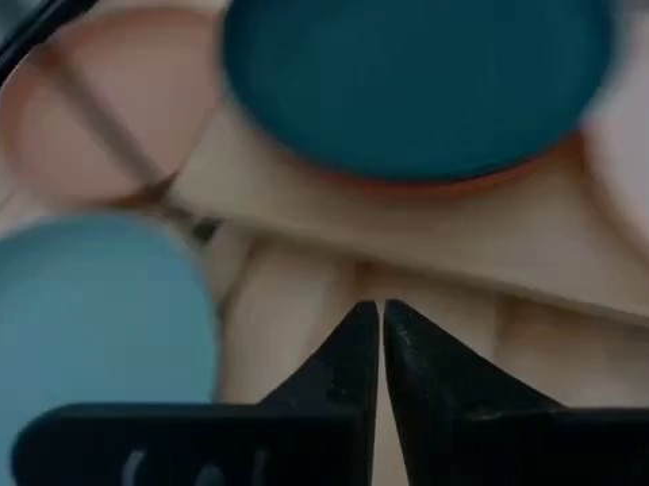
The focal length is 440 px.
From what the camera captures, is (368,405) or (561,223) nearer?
(368,405)

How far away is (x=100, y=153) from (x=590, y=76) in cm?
30.2

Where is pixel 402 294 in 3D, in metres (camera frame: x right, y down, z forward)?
(0.043, 0.029, 0.241)

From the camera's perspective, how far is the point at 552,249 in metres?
0.20

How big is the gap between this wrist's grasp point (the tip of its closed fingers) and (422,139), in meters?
0.11

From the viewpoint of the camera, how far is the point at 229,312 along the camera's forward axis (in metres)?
0.25

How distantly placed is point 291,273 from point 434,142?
0.365 ft

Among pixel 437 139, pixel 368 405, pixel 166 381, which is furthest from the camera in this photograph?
pixel 166 381

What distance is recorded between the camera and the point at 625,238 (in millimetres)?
197

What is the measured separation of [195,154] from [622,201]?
22.0cm

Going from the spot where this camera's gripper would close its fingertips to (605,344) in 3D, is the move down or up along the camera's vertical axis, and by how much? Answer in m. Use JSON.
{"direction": "down", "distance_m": 0.033}

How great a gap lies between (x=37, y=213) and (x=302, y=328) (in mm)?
196

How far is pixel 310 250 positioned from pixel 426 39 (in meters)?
0.13

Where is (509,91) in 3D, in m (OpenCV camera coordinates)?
(0.085, -0.070, 0.197)

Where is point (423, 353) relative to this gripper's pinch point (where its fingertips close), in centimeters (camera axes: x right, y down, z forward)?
(0.2, -0.1, -3.5)

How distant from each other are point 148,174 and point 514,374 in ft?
0.84

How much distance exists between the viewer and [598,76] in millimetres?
191

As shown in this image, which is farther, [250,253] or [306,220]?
[250,253]

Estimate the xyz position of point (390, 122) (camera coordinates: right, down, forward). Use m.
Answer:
(0.030, -0.055, 0.200)

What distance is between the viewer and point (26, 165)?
1.032ft

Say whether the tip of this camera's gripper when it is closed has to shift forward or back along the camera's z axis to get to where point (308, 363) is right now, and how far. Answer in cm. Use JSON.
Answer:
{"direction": "back", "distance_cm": 3.8}

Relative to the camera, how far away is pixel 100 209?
0.940ft

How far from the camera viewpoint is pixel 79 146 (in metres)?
0.32

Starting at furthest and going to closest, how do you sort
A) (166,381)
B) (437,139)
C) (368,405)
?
(166,381) → (437,139) → (368,405)

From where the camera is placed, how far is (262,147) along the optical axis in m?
0.24

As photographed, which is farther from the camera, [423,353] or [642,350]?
[642,350]

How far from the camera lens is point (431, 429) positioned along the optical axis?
0.07m
